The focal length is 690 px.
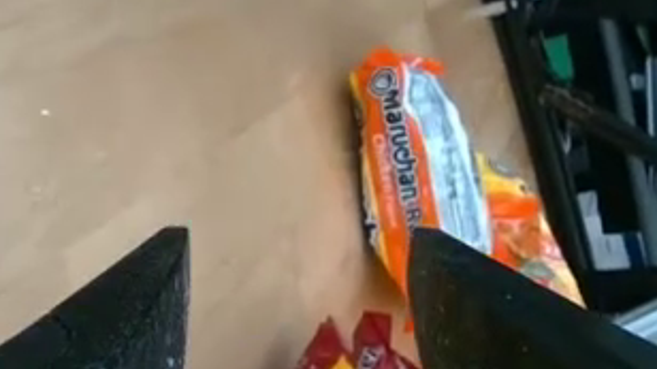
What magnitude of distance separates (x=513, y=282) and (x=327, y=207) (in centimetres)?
23.2

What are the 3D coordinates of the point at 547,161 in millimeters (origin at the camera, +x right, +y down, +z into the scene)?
(212, -25, 718)

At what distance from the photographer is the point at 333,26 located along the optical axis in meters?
0.35

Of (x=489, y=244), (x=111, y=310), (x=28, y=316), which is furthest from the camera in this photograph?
(x=489, y=244)

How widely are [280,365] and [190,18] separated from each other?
0.13m

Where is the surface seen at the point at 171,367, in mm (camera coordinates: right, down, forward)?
(-21, 24, 89)

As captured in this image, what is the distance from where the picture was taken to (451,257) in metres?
0.10

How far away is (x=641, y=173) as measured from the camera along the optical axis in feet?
3.18

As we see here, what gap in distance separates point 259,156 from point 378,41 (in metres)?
0.16

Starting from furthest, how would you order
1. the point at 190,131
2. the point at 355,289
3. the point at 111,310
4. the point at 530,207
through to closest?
the point at 530,207, the point at 355,289, the point at 190,131, the point at 111,310

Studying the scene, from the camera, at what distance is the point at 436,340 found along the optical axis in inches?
3.79

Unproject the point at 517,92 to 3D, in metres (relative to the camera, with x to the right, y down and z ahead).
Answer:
(0.179, -0.090, 0.694)

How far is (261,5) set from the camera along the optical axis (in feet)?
0.96

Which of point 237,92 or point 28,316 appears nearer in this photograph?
point 28,316

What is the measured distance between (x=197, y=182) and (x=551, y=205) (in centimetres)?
56.4

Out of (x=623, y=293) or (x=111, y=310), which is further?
(x=623, y=293)

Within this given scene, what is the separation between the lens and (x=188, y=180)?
0.761 ft

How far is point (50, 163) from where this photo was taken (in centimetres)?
17.9

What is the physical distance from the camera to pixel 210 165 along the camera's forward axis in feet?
0.80

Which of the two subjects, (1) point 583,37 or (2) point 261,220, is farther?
(1) point 583,37

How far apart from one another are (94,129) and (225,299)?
0.08 m

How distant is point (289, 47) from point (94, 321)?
0.25 meters

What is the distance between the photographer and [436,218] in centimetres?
33.7
